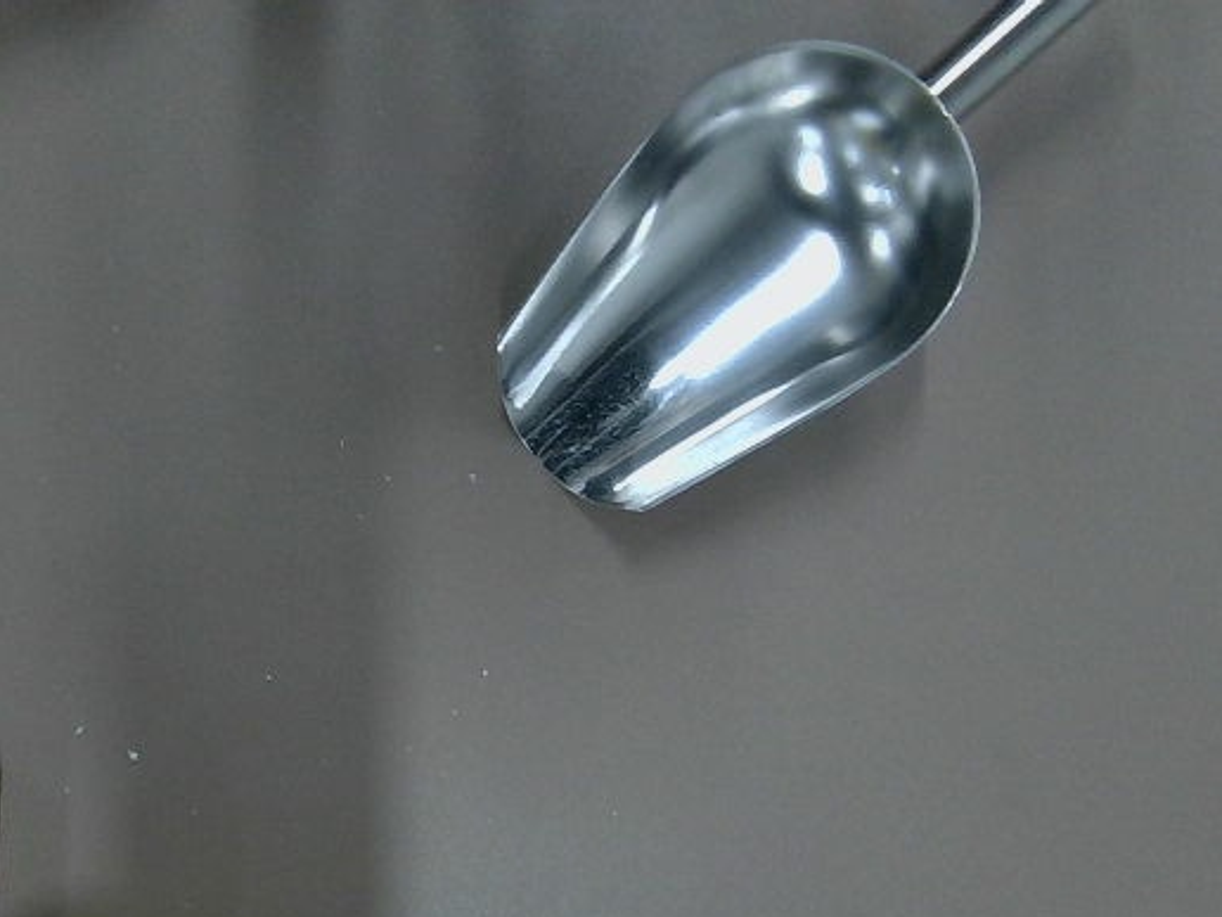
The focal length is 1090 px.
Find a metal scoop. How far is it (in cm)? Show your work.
Location: (751, 276)
Opposite edges: (685, 100), (923, 338)
Size in the image = √((923 - 685)² + (338 - 100)²) = 337 px
True size ≈ 9.7 cm
Distance = focal length · true size / size in the image = 1090 · 9.7 / 337 = 31.4 cm
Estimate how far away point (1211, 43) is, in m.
0.342
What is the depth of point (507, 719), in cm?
35.6
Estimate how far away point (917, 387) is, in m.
0.348
